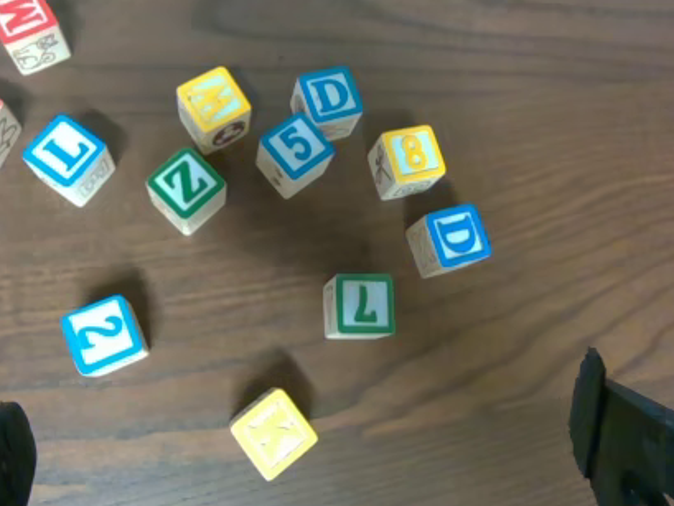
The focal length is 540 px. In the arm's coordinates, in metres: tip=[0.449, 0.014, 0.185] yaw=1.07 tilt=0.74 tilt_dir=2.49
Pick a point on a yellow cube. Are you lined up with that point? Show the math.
Yellow cube: pixel (272, 431)
Going straight down, the gripper lands at: (244, 423)
Gap right in the image ≈ 0.013 m
Gap up in the image ≈ -0.003 m
Image right, in the arm's axes = (cos(yaw), sin(yaw)) = (cos(1.07), sin(1.07)) = (0.480, 0.877)
Image up, in the arm's axes = (-sin(yaw), cos(yaw)) = (-0.877, 0.480)
Move = gap right × image right + gap up × image up = 0.013 × (0.480, 0.877) + (-0.003) × (-0.877, 0.480) = (0.009, 0.010) m
Goal = tip + move = (0.449, 0.014) + (0.009, 0.010) = (0.458, 0.024) m
Length of the move = √(0.009² + 0.010²) = 0.013 m
Lined up (within 0.02 m)? 0.013 < 0.02, so yes
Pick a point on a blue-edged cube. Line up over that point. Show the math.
Blue-edged cube: pixel (101, 327)
Going straight down, the gripper lands at: (244, 423)
Gap right in the image ≈ -0.069 m
Gap up in the image ≈ 0.042 m
Image right, in the arm's axes = (cos(yaw), sin(yaw)) = (cos(1.07), sin(1.07)) = (0.480, 0.877)
Image up, in the arm's axes = (-sin(yaw), cos(yaw)) = (-0.877, 0.480)
Move = gap right × image right + gap up × image up = -0.069 × (0.480, 0.877) + 0.042 × (-0.877, 0.480) = (-0.070, -0.040) m
Goal = tip + move = (0.449, 0.014) + (-0.070, -0.040) = (0.379, -0.026) m
Length of the move = √((-0.070)² + (-0.040)²) = 0.081 m
Lined up before moving (within 0.02 m)? 0.081 ≥ 0.02, so no
